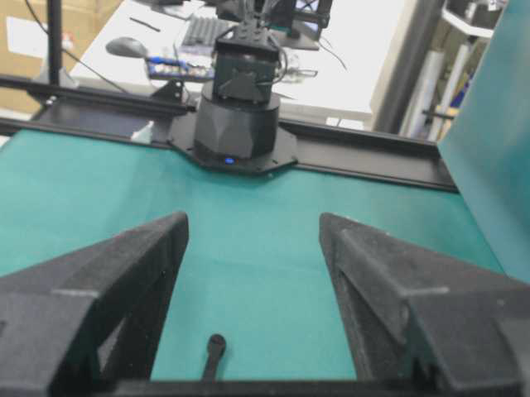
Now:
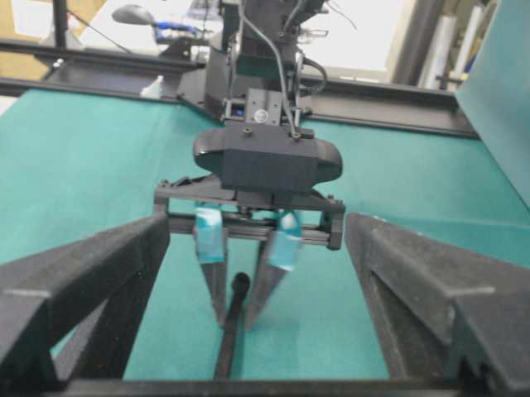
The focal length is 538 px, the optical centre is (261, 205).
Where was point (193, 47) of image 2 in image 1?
[185, 86]
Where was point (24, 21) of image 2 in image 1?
[18, 40]
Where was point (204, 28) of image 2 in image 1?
[197, 64]
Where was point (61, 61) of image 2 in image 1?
[54, 98]
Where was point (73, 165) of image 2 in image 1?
[62, 213]
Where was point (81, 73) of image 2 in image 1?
[74, 112]
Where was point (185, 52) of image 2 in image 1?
[177, 94]
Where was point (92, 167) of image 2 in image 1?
[81, 216]
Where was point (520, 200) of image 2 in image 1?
[495, 257]
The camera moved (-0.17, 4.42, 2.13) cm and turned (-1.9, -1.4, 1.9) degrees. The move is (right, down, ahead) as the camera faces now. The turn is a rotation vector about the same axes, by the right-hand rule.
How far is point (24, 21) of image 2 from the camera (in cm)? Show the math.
In image 1: (18, 40)
Lens distortion: small
Corrected for the turn = (18, 40) rotated by (1.9, 1.4, -1.9) degrees = (26, 30)
Shift in y = 30 - 21 = 9 px, too small to triangulate
Depth by eye ≈ 278.4 cm
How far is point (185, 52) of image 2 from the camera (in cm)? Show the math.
In image 1: (177, 94)
Lens distortion: small
Corrected for the turn = (177, 94) rotated by (1.9, 1.4, -1.9) degrees = (186, 78)
Shift in y = 78 - 52 = 26 px
Pixels from centre = 78 - 205 = -127 px
Depth = (focal length · move down - pixels from centre · move ahead) / shift = (538 · 4.42 - (-127) · 2.13) / 26 = (2377.96 - (-270.51)) / 26 = 2648.47 / 26 = 101.9 cm
